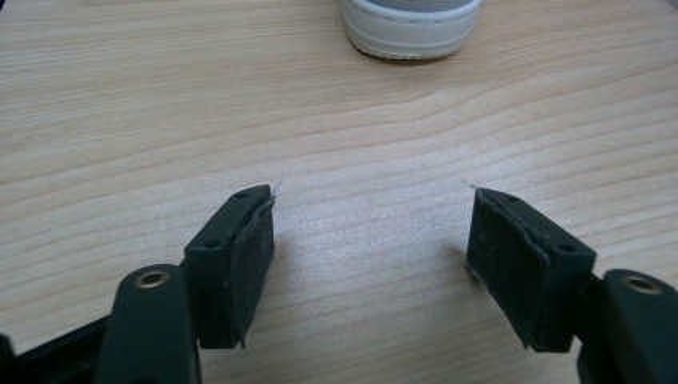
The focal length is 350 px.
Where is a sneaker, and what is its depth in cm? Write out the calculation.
Pixel: (397, 28)
Edges: (346, 29), (470, 29)
Size in pixels = 470 − 346 = 124 px
Actual size ≈ 5.1 cm
Distance from the camera = focal length × actual size ÷ size in pixels = 350 × 5.1 ÷ 124 = 14.4 cm
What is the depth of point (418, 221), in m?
0.113
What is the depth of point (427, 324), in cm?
9.7
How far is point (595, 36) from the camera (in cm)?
16.2
